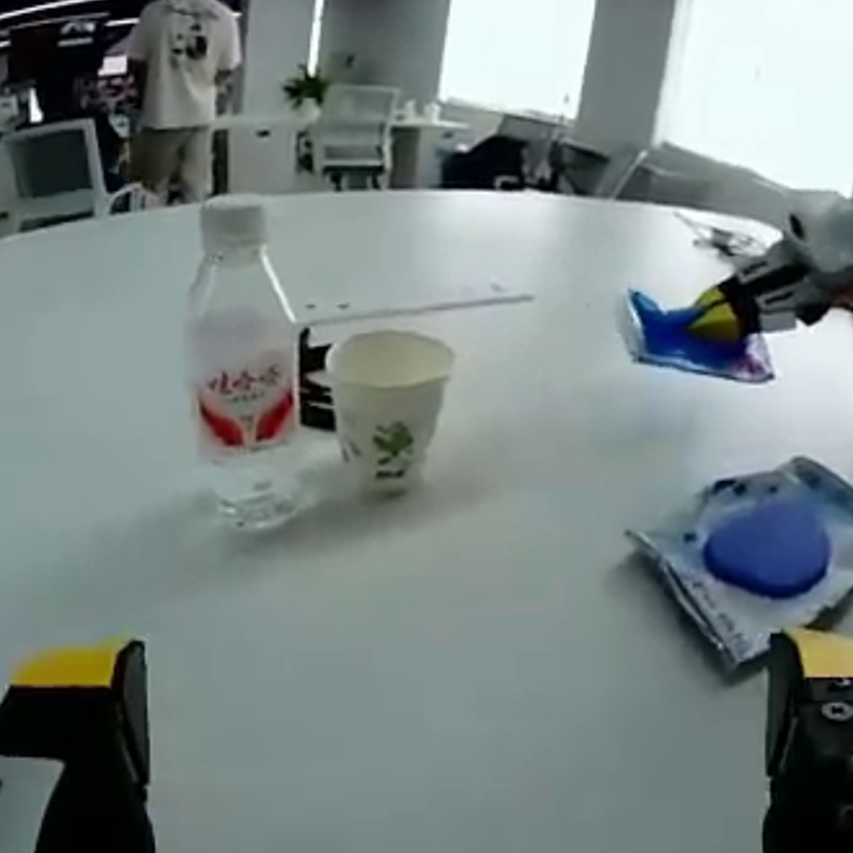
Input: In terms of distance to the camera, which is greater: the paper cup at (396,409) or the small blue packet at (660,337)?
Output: The small blue packet.
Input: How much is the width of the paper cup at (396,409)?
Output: It's about 0.055 m across.
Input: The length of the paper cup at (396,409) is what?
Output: 0.096 m.
